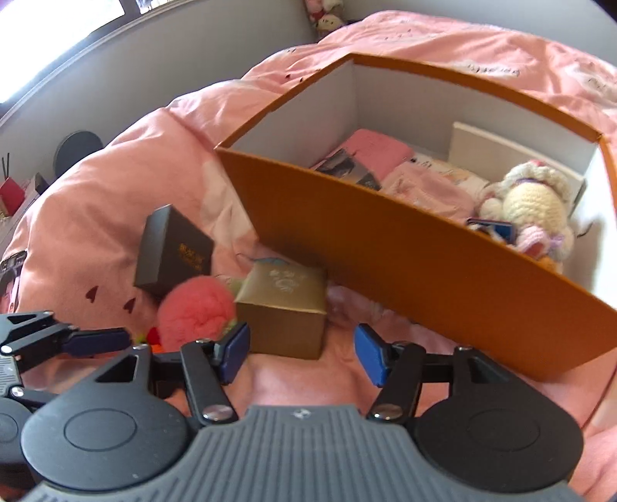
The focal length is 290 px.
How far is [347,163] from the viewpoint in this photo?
0.246 m

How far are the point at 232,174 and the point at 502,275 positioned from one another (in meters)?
0.188

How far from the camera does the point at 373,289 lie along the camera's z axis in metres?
0.215

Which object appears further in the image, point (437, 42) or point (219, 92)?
point (437, 42)

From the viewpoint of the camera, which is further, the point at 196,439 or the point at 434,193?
the point at 434,193

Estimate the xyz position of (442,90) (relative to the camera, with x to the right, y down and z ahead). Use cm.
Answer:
(14.6, -17.9, 24.0)

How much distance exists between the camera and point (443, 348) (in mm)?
196

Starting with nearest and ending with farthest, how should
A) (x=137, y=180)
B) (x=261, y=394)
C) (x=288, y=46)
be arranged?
1. (x=261, y=394)
2. (x=137, y=180)
3. (x=288, y=46)

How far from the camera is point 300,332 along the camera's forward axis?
187 millimetres

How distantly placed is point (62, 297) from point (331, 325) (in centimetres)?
22.7

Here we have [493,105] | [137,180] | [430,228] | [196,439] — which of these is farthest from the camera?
[137,180]

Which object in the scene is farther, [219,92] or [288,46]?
[288,46]

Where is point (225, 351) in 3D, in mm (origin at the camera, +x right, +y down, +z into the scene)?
(-28, 32, 95)

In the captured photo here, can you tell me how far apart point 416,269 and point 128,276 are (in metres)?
0.233

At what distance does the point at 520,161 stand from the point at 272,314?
0.913ft

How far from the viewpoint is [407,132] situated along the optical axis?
0.316 metres

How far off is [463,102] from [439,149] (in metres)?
0.076

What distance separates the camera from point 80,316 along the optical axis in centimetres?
18.1

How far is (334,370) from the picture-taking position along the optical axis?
191 mm

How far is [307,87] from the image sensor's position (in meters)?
0.240

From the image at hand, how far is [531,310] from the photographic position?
0.119 m

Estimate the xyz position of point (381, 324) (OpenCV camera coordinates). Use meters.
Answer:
(0.061, 0.051, 0.220)

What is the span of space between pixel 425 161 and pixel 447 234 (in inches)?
8.20
